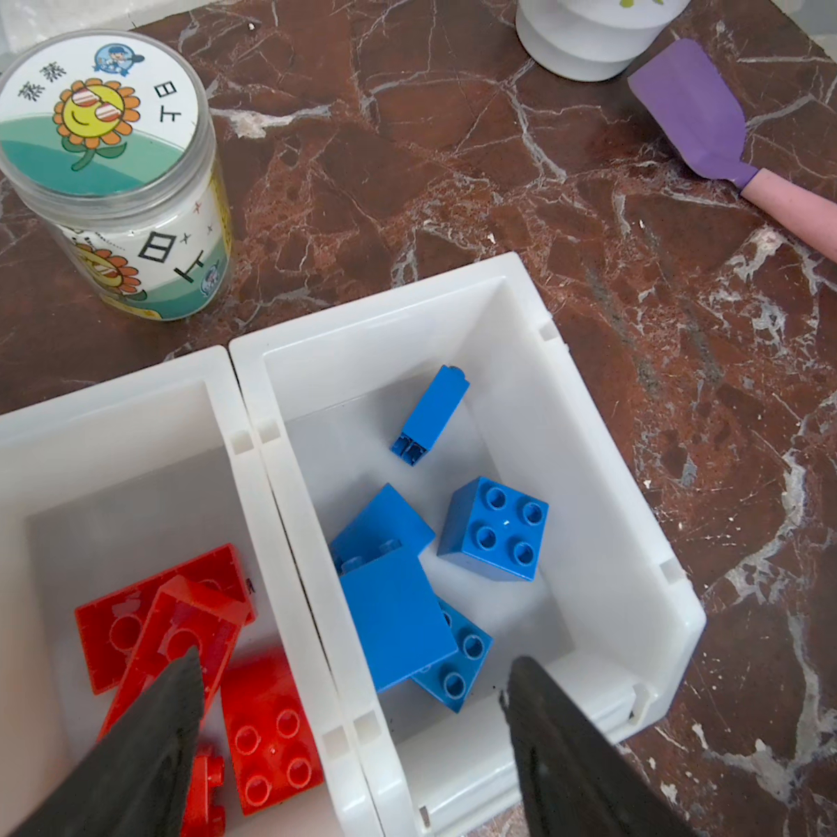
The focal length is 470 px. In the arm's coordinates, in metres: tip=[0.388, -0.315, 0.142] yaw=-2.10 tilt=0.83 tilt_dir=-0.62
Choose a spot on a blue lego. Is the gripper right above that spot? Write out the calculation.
Blue lego: pixel (498, 518)
Where the gripper would land: (337, 656)
Offset right in the image ≈ 0.069 m
Offset up in the image ≈ 0.045 m
Image right, in the arm's axes = (cos(yaw), sin(yaw)) = (cos(-2.10), sin(-2.10)) = (-0.505, -0.863)
Image up, in the arm's axes = (-sin(yaw), cos(yaw)) = (0.863, -0.505)
Move = offset right · image right + offset up · image up = 0.069 · (-0.505, -0.863) + 0.045 · (0.863, -0.505) = (0.004, -0.082) m
Goal = tip + move = (0.388, -0.315) + (0.004, -0.082) = (0.392, -0.397) m
Distance to move = √(0.004² + (-0.082)²) = 0.082 m
Lined up (within 0.02 m)? 0.082 ≥ 0.02, so no
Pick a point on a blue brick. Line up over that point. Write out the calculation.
Blue brick: pixel (405, 635)
Where the gripper would land: (337, 656)
Offset right in the image ≈ 0.025 m
Offset up in the image ≈ 0.004 m
Image right, in the arm's axes = (cos(yaw), sin(yaw)) = (cos(-2.10), sin(-2.10)) = (-0.505, -0.863)
Image up, in the arm's axes = (-sin(yaw), cos(yaw)) = (0.863, -0.505)
Move = offset right · image right + offset up · image up = 0.025 · (-0.505, -0.863) + 0.004 · (0.863, -0.505) = (-0.009, -0.024) m
Goal = tip + move = (0.388, -0.315) + (-0.009, -0.024) = (0.379, -0.339) m
Distance to move = √((-0.009)² + (-0.024)²) = 0.026 m
Lined up to begin with (within 0.02 m)? 0.026 ≥ 0.02, so no
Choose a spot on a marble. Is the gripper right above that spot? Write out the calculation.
Marble: pixel (814, 411)
Where the gripper would land: (337, 656)
Offset right in the image ≈ 0.283 m
Offset up in the image ≈ 0.112 m
Image right, in the arm's axes = (cos(yaw), sin(yaw)) = (cos(-2.10), sin(-2.10)) = (-0.505, -0.863)
Image up, in the arm's axes = (-sin(yaw), cos(yaw)) = (0.863, -0.505)
Move = offset right · image right + offset up · image up = 0.283 · (-0.505, -0.863) + 0.112 · (0.863, -0.505) = (-0.046, -0.301) m
Goal = tip + move = (0.388, -0.315) + (-0.046, -0.301) = (0.342, -0.616) m
Distance to move = √((-0.046)² + (-0.301)²) = 0.304 m
Lined up (within 0.02 m)? 0.304 ≥ 0.02, so no
